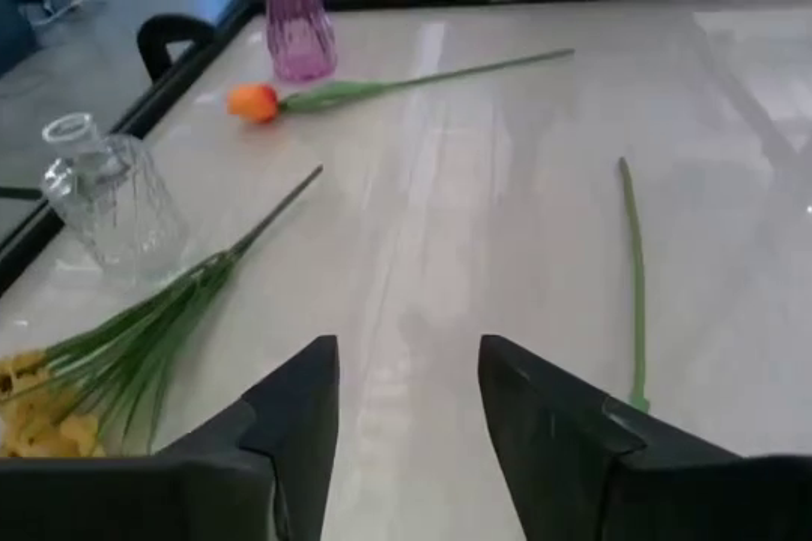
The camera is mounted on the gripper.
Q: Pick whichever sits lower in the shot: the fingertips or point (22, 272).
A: In the shot, the fingertips appear lower than point (22, 272).
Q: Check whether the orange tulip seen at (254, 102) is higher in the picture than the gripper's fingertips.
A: Yes.
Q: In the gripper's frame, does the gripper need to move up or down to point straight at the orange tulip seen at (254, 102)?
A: Go up.
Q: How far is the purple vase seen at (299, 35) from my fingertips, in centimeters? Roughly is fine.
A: My estimate: 45 centimeters.
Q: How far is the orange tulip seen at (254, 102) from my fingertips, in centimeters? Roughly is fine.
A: My estimate: 38 centimeters.
